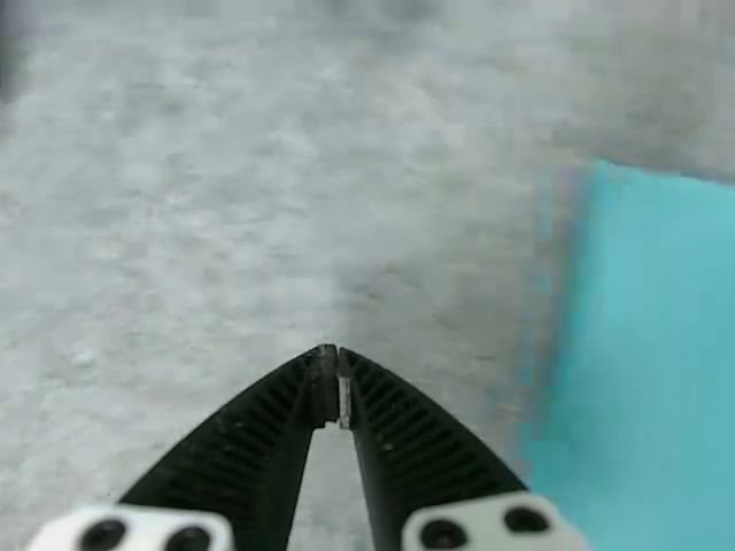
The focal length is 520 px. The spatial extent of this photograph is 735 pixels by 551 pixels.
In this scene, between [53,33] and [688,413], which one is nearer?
[53,33]

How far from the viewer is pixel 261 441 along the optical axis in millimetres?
96

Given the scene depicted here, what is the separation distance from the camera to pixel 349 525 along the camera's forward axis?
0.484ft

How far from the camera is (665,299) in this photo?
0.134 meters

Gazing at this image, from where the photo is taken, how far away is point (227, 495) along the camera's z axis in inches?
3.27

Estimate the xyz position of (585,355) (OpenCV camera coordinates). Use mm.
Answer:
(60, 22, 137)

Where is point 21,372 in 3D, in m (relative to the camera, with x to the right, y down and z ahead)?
(-0.086, 0.026, 0.134)

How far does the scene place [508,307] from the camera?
13.4 centimetres

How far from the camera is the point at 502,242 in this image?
0.426ft

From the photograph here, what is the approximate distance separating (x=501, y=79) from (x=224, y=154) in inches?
2.63

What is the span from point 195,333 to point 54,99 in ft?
0.208

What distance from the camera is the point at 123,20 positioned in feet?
0.382

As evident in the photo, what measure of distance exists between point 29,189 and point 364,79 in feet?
0.273

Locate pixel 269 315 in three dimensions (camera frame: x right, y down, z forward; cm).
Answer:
(-2.2, 1.1, 13.3)

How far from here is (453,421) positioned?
100mm

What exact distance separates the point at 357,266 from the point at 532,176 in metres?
0.048

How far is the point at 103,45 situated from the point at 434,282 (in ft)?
0.310

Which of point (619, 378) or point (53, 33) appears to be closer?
point (53, 33)

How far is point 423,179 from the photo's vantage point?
12.6 centimetres

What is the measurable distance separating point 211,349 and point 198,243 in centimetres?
2.8
